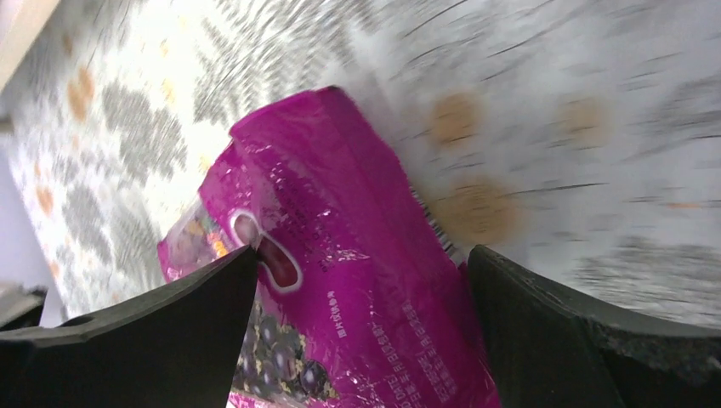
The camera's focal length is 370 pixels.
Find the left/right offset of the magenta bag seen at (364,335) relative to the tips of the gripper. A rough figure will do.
About 1 mm to the right, I think.
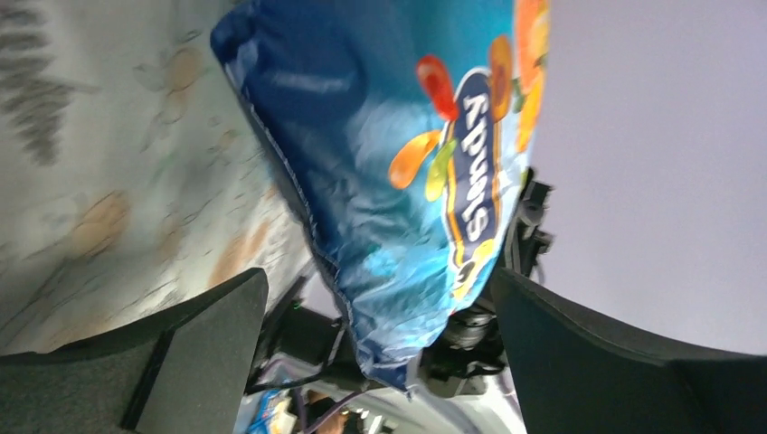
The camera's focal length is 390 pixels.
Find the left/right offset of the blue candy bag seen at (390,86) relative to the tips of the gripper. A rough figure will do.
About 3 mm to the right, I think.
